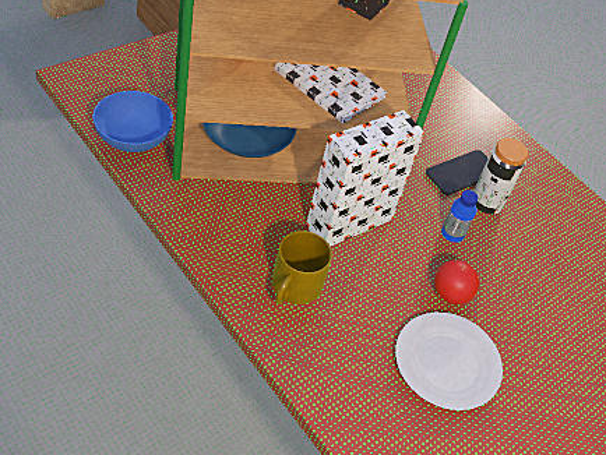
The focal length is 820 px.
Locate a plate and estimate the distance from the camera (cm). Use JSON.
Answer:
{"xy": [448, 360], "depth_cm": 133.8}

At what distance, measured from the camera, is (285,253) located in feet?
4.532

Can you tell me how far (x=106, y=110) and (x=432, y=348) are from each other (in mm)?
734

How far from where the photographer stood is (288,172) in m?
1.547

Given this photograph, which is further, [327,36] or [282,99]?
[282,99]

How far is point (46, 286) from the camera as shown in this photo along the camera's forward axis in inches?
92.26

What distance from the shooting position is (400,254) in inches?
57.84

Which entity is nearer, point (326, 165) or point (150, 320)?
point (326, 165)

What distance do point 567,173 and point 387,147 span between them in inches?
21.93

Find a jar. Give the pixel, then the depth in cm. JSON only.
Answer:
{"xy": [500, 175], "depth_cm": 148.1}

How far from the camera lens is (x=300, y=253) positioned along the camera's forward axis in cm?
139.8

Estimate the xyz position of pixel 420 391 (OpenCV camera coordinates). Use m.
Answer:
(0.184, 0.256, 1.282)

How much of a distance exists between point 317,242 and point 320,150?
29.4cm

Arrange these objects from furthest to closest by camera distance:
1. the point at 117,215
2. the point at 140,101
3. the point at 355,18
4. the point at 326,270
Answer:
the point at 117,215
the point at 140,101
the point at 355,18
the point at 326,270

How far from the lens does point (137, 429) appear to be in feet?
6.963

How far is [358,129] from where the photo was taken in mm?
1321

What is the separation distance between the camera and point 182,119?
138.0cm

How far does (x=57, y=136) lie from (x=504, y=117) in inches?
61.28

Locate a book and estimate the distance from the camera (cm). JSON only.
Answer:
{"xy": [334, 88], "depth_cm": 148.3}

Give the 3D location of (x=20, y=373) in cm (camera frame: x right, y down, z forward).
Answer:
(-72.1, 37.2, 217.0)

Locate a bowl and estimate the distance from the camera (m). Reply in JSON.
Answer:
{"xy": [133, 120], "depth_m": 1.566}
